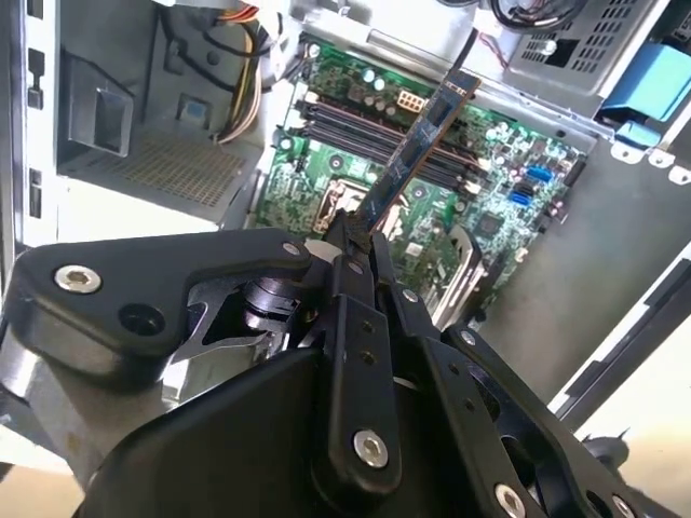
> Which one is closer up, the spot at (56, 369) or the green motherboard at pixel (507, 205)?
The spot at (56, 369)
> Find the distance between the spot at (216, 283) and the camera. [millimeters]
88 mm
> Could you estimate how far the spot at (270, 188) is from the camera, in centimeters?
36.5 cm
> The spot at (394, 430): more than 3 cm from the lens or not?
Yes
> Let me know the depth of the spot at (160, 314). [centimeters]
7.0 cm
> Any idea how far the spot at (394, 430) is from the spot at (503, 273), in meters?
0.369 m
